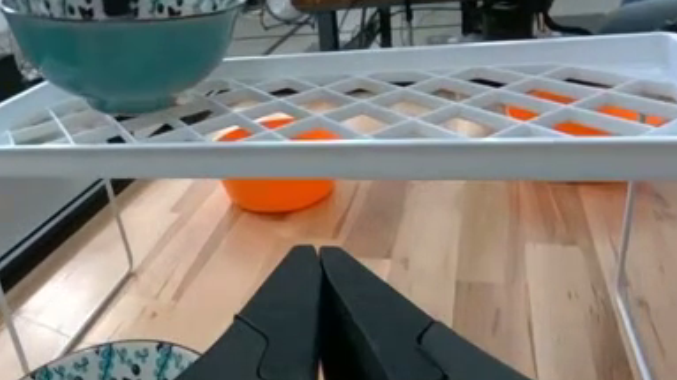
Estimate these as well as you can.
The fingertips will meet the whitish patterned mini bowl at (114, 366) after a gripper-frame move of 4 inches to the left, 5 inches down and 5 inches forward.
In camera coordinates, the orange bowl at (262, 197) has a depth of 18 inches.
To grasp the orange bowl at (262, 197), the jaws have to slide left.
